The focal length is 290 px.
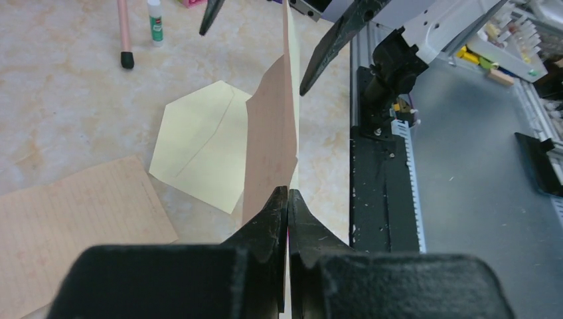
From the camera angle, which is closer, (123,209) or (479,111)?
(123,209)

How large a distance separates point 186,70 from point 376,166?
38.4 centimetres

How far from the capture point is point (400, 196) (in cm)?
50.2

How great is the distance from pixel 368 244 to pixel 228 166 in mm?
246

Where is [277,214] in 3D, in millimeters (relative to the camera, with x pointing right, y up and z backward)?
(-3, -20, -104)

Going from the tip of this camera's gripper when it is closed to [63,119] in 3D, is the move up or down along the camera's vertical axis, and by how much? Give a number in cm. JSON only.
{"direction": "up", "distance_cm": 7.5}

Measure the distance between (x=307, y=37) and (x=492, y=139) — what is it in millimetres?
498

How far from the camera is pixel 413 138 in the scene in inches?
23.26

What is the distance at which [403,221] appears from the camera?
0.476 m

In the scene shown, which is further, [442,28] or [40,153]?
[442,28]

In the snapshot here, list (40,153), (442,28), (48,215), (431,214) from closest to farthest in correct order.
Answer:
(48,215) → (40,153) → (442,28) → (431,214)

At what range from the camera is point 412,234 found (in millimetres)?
469

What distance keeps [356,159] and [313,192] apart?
0.113 metres

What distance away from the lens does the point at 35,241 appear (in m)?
0.321

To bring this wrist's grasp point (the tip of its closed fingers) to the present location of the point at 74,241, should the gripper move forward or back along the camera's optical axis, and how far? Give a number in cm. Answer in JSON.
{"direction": "forward", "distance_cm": 18.3}

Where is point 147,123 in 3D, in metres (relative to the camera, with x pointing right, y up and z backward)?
(-0.212, 0.055, -0.437)

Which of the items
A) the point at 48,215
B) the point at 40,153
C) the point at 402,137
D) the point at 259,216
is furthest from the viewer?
the point at 402,137

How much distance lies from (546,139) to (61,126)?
100.3 cm

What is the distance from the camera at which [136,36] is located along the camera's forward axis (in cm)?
52.0

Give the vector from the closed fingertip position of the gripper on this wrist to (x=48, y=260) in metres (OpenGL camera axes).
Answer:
(-0.264, -0.093, -0.166)

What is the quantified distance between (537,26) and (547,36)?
53mm

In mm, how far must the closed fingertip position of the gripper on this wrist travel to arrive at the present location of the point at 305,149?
356

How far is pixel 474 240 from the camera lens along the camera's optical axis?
0.500 m

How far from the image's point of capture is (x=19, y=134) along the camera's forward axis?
375 millimetres

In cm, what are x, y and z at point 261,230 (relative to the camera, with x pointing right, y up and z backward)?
(-0.8, -2.2, -8.9)

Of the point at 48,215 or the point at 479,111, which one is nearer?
the point at 48,215

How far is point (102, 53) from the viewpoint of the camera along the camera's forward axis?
479 mm
